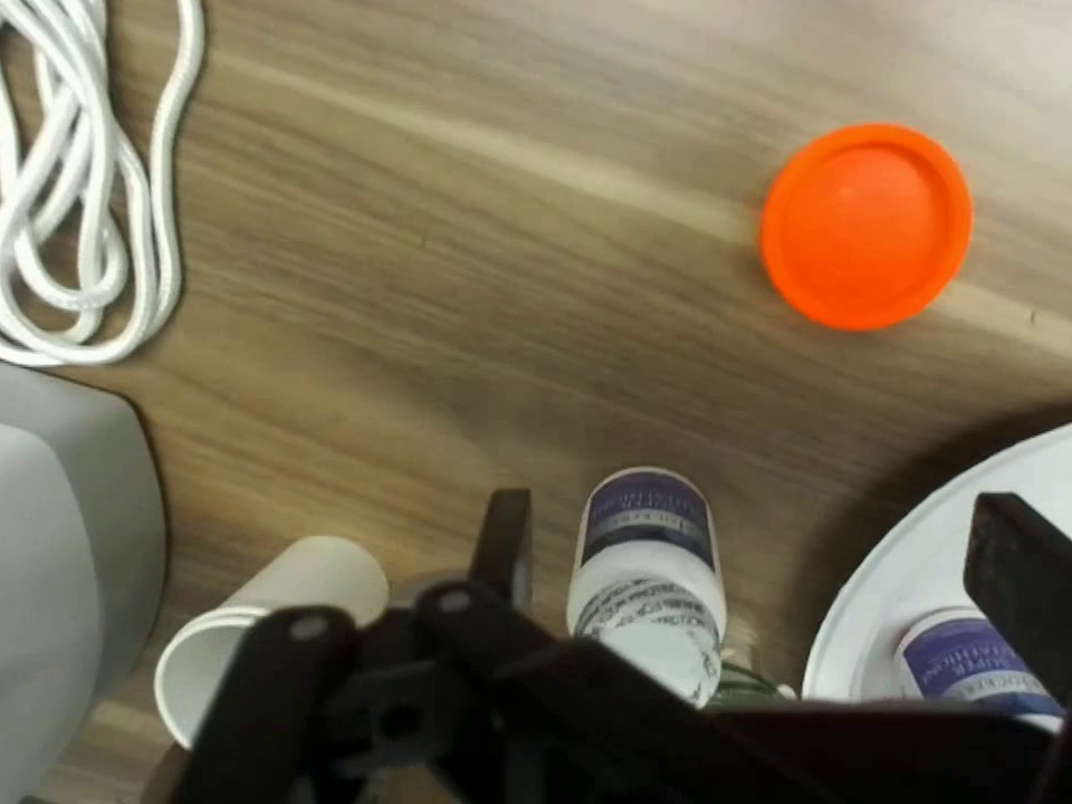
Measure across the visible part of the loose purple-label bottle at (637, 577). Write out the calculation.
Actual size ≈ 4.4 cm
Edges: (574, 566), (725, 594)
Size in the image = √((725 - 574)² + (594 - 566)²) = 154 px
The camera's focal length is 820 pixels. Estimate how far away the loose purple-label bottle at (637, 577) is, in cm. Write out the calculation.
Distance from the camera = focal length · actual size / size in the image = 820 · 4.4 / 154 = 23.4 cm
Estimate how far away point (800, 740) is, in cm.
9.0
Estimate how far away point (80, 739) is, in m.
0.346
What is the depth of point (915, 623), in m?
0.296
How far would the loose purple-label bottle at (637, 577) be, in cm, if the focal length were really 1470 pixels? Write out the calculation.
Distance from the camera = focal length · actual size / size in the image = 1470 · 4.4 / 154 = 42.0 cm
